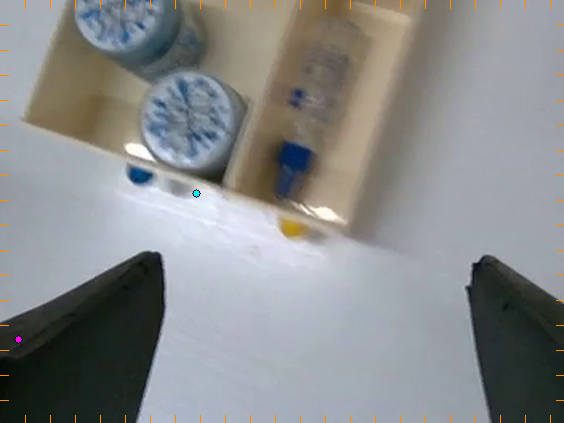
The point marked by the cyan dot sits 18.1 inches from the camera.
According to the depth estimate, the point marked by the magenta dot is 3.8 inches from the camera.
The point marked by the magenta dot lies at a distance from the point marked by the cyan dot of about 14.4 inches.
